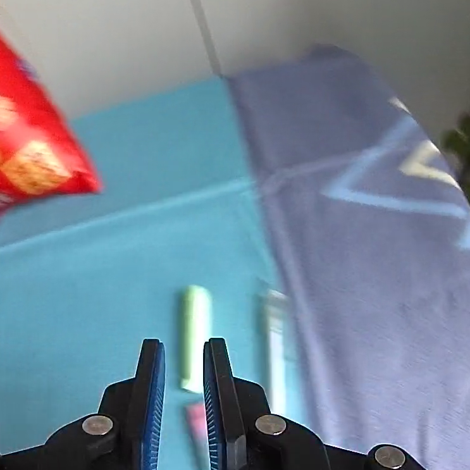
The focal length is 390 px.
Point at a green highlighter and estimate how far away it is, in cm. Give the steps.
Location: (197, 306)
Edges: (194, 392), (198, 286)
Apparent span = √((198 − 194)² + (392 − 286)²) = 106 px
True span ≈ 6.5 cm
Depth = focal length × true span / apparent span = 390 × 6.5 / 106 = 23.9 cm
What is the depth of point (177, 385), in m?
0.223
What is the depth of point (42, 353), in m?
0.262
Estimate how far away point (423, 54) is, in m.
0.550
